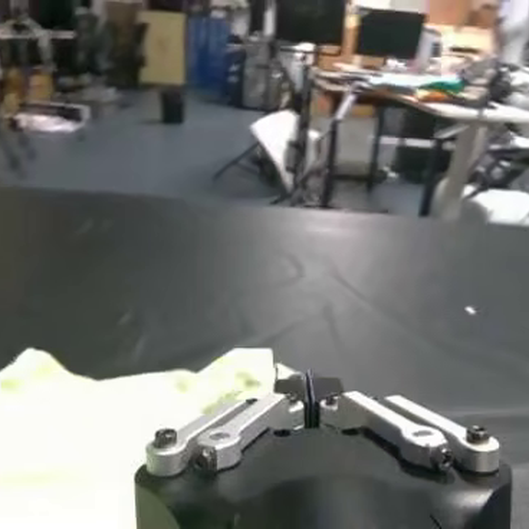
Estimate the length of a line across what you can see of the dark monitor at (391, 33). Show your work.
Physical size ≈ 45.6 cm
Edges: (358, 30), (419, 37)
Size in the image = √((419 - 358)² + (37 - 30)²) = 61 px
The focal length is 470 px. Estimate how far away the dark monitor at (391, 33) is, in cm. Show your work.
Distance from the camera = focal length · physical size / size in the image = 470 · 45.6 / 61 = 351.3 cm
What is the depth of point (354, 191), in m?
3.24
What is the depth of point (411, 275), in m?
0.39
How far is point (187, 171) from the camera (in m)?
3.40
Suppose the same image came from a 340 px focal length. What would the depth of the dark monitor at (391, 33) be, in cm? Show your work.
Distance from the camera = focal length · physical size / size in the image = 340 · 45.6 / 61 = 254.2 cm
